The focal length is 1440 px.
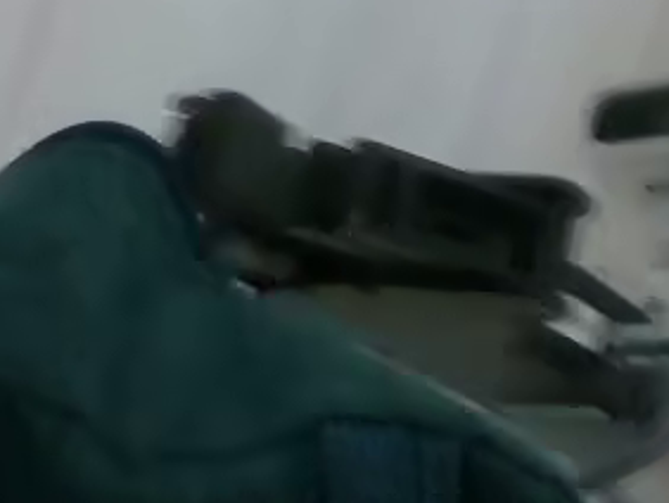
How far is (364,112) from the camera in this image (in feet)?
3.358

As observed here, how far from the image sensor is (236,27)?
83.2cm

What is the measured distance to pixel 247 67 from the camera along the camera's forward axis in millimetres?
859

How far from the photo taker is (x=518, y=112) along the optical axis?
52.28 inches

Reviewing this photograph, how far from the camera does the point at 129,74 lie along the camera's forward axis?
74.9cm

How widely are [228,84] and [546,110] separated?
24.07 inches

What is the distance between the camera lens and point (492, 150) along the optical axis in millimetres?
1291

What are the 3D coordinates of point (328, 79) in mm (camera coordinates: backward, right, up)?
(-959, -4, 113)

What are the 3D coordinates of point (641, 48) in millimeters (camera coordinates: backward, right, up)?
(-1635, 335, 222)

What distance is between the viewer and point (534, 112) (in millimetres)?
1370

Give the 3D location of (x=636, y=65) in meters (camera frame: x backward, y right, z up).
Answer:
(-1.637, 0.330, 0.204)

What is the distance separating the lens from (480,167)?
50.24 inches

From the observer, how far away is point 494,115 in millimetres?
1271
